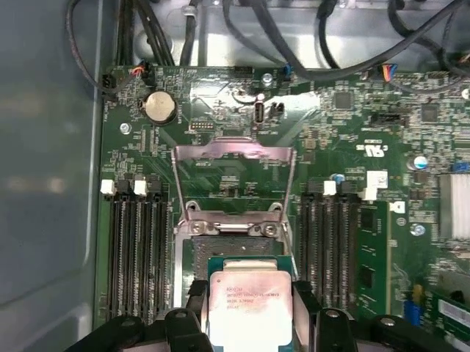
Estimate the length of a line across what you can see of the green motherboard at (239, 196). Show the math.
Real span ≈ 22.1 cm
Edge pixels: (100, 196), (439, 196)
Apparent span = 439 - 100 = 339 px
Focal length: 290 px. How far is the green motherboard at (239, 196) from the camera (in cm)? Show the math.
Depth = focal length · real span / apparent span = 290 · 22.1 / 339 = 18.9 cm
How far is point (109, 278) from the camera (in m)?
0.19
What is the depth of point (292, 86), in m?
0.20
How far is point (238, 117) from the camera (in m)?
0.20
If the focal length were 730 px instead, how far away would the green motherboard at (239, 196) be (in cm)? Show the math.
Depth = focal length · real span / apparent span = 730 · 22.1 / 339 = 47.6 cm
